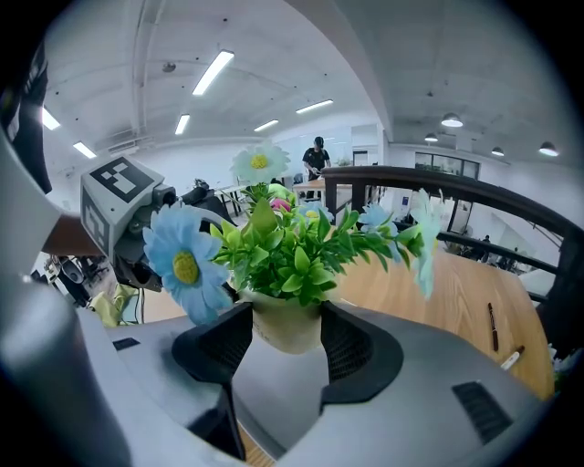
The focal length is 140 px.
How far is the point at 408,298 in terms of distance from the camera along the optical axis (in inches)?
9.71

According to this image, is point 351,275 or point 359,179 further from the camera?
point 359,179

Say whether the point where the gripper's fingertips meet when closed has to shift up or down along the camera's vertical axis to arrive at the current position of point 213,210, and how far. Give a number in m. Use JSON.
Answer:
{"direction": "up", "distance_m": 0.287}

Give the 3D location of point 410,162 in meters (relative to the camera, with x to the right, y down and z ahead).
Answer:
(5.149, -3.069, 4.381)

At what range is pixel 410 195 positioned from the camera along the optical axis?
531.8 cm

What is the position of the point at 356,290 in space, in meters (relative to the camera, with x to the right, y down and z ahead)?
(0.163, 0.136, 0.304)

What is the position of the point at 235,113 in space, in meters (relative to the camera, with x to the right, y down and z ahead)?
(-2.012, -4.568, 4.023)

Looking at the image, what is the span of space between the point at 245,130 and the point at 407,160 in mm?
7133

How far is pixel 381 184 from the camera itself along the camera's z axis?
491 mm

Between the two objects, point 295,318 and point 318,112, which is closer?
point 295,318

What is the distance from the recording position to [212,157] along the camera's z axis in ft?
15.18

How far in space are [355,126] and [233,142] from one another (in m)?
4.78

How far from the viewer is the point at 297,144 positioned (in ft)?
16.37

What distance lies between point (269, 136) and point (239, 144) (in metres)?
1.39

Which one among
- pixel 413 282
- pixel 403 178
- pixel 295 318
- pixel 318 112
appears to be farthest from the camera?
pixel 318 112

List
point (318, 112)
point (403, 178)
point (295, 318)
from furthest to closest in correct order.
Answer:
point (318, 112)
point (403, 178)
point (295, 318)

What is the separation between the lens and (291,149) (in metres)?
5.20

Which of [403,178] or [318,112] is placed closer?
[403,178]

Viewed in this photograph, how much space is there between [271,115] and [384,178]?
20.935ft

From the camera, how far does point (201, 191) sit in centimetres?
116.0

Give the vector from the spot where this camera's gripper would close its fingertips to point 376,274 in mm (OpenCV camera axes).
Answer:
(247, 56, 231)

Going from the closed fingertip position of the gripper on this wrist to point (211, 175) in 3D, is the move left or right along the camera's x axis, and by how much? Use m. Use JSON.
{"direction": "left", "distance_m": 3.095}

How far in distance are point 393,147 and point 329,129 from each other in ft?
10.06

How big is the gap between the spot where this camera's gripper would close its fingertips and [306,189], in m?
2.00

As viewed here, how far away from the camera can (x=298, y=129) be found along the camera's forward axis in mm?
4641

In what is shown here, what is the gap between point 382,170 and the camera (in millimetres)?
458

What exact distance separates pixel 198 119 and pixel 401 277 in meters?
6.51
